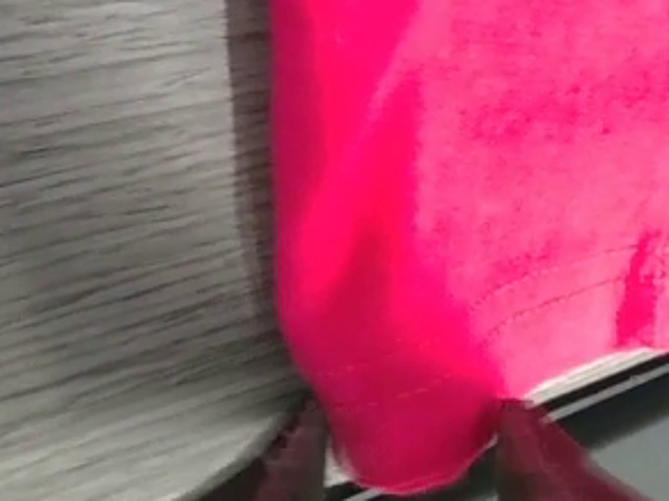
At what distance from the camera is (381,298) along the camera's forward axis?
0.133m

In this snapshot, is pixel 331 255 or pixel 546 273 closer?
pixel 331 255

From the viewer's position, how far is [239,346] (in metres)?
0.136

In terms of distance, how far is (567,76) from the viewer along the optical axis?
0.136m

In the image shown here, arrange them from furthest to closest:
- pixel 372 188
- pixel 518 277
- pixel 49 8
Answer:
pixel 518 277 → pixel 372 188 → pixel 49 8

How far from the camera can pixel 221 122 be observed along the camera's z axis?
0.389 feet

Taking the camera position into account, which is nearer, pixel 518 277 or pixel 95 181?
pixel 95 181

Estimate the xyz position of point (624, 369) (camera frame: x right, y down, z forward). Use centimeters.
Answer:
(6.4, 2.6, 19.2)

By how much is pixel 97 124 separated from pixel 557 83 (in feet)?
0.222

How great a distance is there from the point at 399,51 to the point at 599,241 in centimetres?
6.0

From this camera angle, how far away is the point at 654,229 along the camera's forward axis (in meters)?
0.160

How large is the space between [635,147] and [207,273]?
7.4cm

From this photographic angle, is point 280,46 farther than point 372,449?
No

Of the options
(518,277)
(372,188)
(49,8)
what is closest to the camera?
(49,8)

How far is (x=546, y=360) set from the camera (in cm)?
15.8

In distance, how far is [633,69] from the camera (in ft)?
0.466

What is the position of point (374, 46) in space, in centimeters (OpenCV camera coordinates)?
(0.5, -2.5, 11.3)

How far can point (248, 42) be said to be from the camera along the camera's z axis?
11.5 cm

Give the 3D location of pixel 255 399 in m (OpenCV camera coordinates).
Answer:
(-0.012, 0.023, 0.142)

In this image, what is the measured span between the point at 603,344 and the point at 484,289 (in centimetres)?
3.5

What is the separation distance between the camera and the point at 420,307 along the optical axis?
13.7 cm

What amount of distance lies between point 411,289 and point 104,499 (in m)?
0.056

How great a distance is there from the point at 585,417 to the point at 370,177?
3.79 inches
